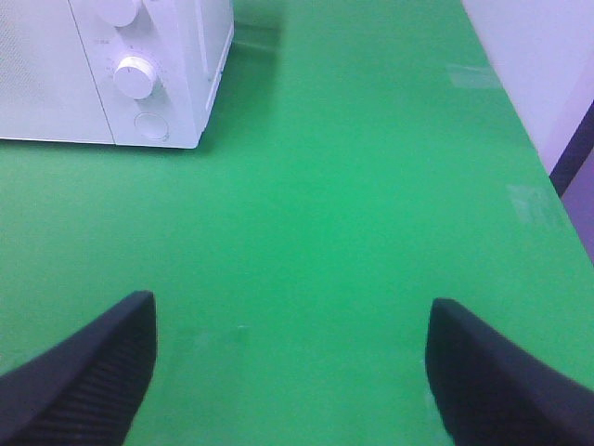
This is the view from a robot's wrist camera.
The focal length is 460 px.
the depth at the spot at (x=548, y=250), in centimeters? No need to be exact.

~46 cm.

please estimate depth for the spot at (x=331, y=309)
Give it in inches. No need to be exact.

~16 in.

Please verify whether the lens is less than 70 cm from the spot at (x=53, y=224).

Yep.

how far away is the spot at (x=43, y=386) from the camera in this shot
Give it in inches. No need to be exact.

~3 in.

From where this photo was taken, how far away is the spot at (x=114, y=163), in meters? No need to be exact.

~0.51 m.

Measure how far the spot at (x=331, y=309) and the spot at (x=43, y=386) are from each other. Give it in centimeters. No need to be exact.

~34 cm.

